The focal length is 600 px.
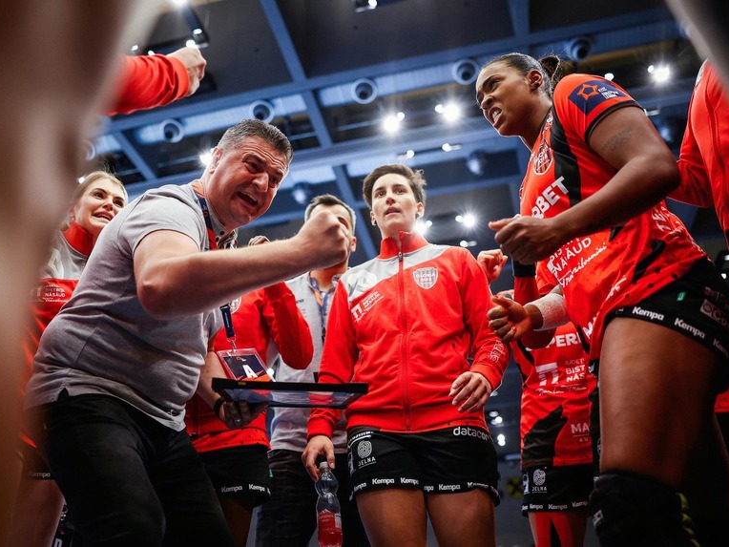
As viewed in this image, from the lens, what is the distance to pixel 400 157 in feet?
21.8

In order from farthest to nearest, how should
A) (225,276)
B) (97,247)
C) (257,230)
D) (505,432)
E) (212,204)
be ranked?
1. (505,432)
2. (257,230)
3. (212,204)
4. (97,247)
5. (225,276)

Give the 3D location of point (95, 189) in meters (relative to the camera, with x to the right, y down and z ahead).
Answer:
(-1.32, -0.41, 2.92)

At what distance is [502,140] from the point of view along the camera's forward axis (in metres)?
6.52

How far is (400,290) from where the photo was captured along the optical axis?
2605mm

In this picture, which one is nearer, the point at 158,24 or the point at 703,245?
the point at 158,24

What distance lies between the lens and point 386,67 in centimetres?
560

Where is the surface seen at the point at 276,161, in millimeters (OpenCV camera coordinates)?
(-317, -401, 2143)

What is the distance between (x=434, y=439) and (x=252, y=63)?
15.1ft

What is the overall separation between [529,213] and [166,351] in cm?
117

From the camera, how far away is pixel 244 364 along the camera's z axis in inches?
81.0

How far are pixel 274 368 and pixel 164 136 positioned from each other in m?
3.04

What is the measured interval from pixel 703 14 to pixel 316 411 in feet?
7.82

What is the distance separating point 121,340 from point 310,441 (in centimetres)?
110

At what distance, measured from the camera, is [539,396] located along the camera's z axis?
3.18 meters

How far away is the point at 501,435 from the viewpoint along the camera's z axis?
13.6m

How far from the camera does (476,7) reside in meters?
5.36

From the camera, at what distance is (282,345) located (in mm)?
2761

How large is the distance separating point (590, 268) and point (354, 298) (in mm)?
1302

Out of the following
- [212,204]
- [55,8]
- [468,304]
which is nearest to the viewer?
[55,8]

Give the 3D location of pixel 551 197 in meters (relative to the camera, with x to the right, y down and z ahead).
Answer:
(0.54, -0.22, 1.75)

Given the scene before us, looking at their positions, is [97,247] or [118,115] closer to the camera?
[97,247]

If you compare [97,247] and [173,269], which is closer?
[173,269]
